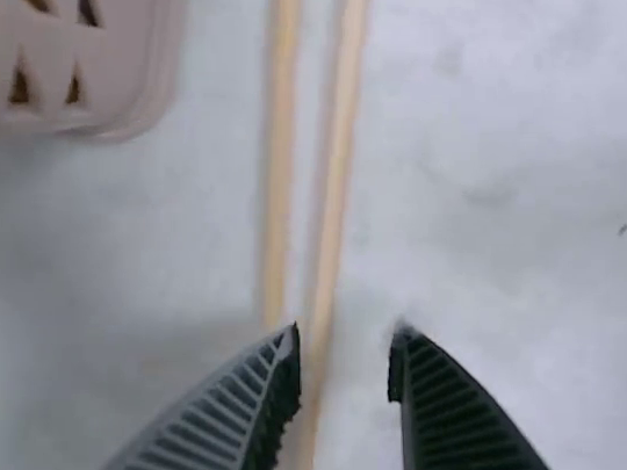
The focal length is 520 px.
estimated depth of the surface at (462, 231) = 13 centimetres
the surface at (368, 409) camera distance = 15 centimetres
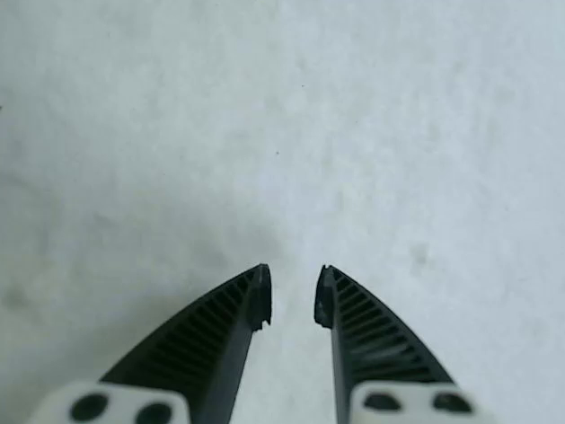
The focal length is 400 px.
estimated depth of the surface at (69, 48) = 15 centimetres
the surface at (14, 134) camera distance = 15 centimetres
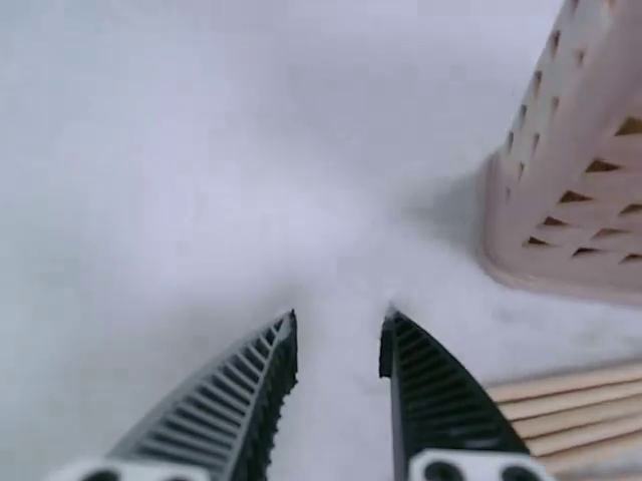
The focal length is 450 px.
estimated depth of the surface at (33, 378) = 18 centimetres
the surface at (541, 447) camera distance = 15 centimetres
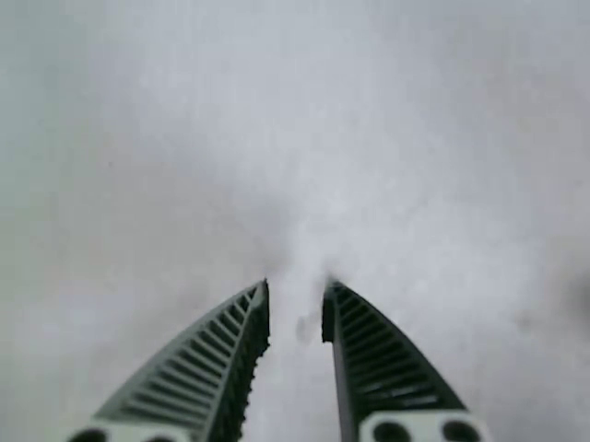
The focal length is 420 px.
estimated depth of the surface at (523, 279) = 15 centimetres
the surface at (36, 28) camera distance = 14 centimetres
